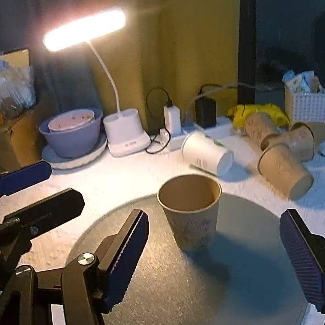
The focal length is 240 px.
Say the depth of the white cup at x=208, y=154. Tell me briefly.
It's about 41.2 cm away.
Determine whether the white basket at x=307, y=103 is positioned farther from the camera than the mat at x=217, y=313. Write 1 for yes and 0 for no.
1
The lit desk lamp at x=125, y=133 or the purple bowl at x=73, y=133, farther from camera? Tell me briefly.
That would be the lit desk lamp.
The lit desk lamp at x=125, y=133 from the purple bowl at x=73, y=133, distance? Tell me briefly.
The distance is about 13.6 cm.
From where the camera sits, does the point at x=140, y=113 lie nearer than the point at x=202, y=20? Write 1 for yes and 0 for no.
0
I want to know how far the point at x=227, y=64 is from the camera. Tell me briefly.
Approximately 50.5 cm.
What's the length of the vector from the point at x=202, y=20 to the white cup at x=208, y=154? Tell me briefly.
I get 29.8 cm.
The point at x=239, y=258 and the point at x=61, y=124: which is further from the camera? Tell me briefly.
I think the point at x=61, y=124.
